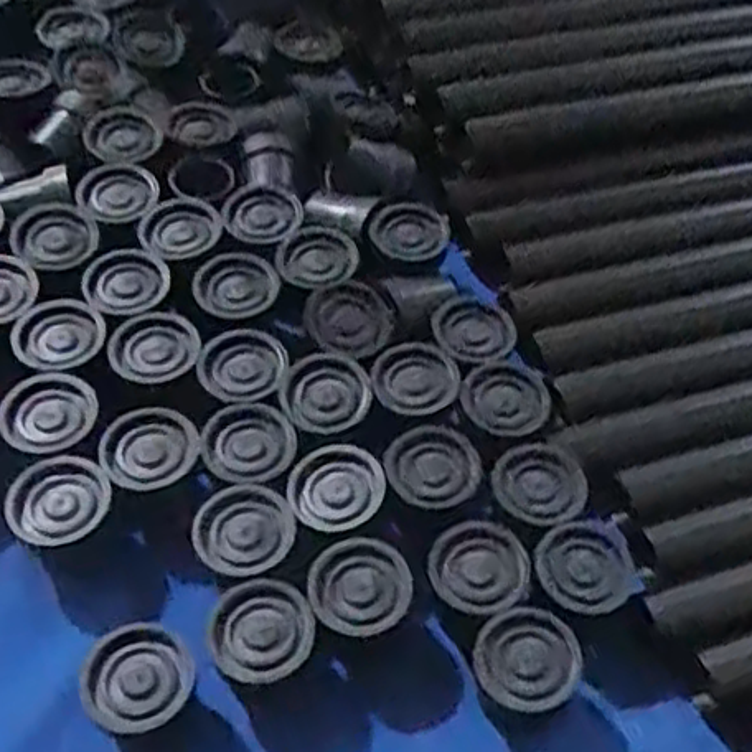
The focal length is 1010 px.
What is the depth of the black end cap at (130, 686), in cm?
33.5
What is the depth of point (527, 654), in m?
0.333
